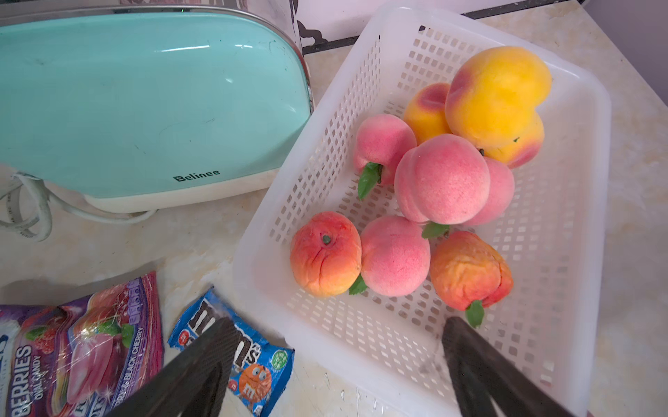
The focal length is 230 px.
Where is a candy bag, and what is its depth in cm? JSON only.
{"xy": [82, 351], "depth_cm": 21.0}
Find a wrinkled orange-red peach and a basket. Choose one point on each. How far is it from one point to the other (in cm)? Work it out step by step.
Wrinkled orange-red peach: pixel (325, 246), depth ≈ 19.8 cm
Basket: pixel (372, 336), depth ≈ 20.1 cm
Difference across the image ≈ 8.3 cm
Depth difference = 20.1 - 19.8 = 0.3 cm
Distance = √(difference across the image² + depth difference²) = √(8.3² + 0.3²) = 8.3 cm
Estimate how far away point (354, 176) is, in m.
0.293
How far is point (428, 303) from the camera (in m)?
0.260
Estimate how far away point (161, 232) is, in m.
0.271
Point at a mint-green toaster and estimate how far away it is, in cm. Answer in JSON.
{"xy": [156, 106], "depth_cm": 15.4}
